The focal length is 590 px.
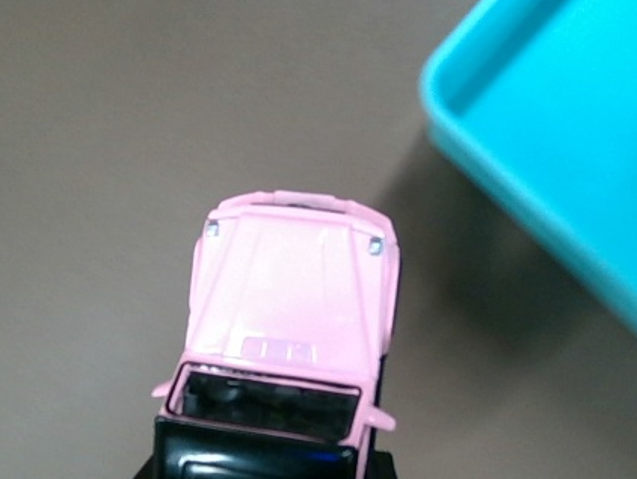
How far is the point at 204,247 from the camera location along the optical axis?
15.1 cm

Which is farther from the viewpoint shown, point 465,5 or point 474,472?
point 474,472

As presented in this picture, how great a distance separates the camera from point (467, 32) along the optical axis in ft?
0.835

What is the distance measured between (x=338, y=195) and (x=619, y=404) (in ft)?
0.610

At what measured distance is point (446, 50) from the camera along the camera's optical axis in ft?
0.831

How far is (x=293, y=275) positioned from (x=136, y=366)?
0.204 m

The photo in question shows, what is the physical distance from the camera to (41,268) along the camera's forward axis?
30.9 centimetres

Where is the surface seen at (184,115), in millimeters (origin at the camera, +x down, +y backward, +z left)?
(-63, -300, 68)

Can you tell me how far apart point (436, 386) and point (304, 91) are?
0.552ft

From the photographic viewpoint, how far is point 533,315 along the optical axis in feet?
0.997

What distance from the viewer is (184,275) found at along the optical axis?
1.010 ft

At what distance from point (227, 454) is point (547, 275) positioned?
23.2 centimetres

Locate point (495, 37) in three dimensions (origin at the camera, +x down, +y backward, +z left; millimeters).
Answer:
(-95, -281, -84)

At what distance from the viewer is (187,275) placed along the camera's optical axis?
308 millimetres

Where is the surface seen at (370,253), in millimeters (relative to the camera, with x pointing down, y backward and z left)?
(4, -146, -13)

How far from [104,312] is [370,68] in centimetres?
18.8

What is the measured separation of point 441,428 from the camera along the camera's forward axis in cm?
31.1

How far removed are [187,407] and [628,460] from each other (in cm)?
28.4

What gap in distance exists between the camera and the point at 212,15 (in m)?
0.295
